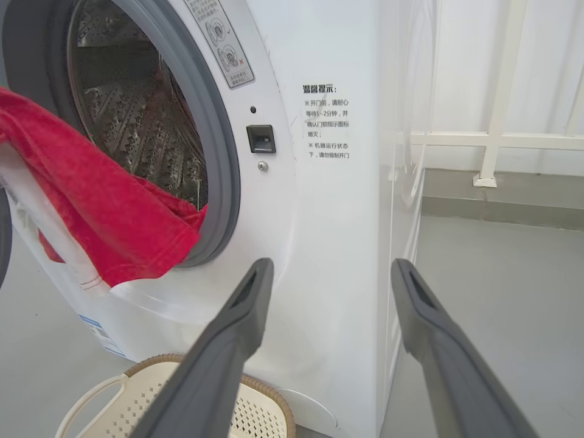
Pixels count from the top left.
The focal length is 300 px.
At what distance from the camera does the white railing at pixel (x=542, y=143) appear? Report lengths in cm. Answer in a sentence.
From where the picture was taken, the white railing at pixel (x=542, y=143) is about 89.2 centimetres away.

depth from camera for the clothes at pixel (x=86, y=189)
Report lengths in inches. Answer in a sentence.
The clothes at pixel (x=86, y=189) appears at a camera distance of 9.7 inches.

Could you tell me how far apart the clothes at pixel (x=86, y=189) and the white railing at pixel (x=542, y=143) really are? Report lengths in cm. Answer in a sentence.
The white railing at pixel (x=542, y=143) lies at a distance from the clothes at pixel (x=86, y=189) of about 118.6 centimetres.

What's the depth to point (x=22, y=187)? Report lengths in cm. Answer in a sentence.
Point (x=22, y=187) sits 24.1 centimetres from the camera.

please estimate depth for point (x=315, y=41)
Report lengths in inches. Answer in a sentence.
The camera is separated from point (x=315, y=41) by 7.0 inches.

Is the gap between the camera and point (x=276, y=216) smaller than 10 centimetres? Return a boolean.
false

